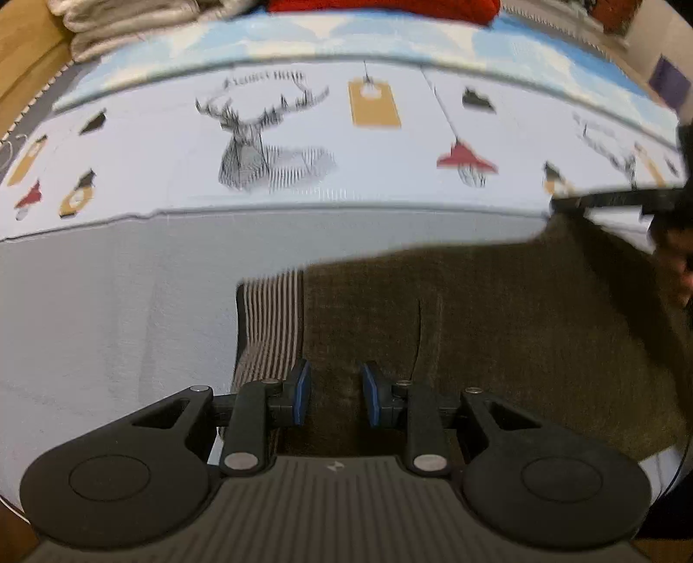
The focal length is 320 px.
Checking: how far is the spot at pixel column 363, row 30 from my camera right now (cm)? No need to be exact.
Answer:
49 centimetres
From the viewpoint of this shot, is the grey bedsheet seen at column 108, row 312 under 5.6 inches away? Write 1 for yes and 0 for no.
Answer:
0
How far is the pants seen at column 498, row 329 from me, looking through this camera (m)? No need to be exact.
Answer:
0.22 metres
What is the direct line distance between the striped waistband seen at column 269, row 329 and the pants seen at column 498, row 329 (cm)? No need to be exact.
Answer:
17 centimetres
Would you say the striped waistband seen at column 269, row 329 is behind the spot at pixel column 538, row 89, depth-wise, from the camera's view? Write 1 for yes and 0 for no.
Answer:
0
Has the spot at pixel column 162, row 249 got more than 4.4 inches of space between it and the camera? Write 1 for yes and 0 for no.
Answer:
1
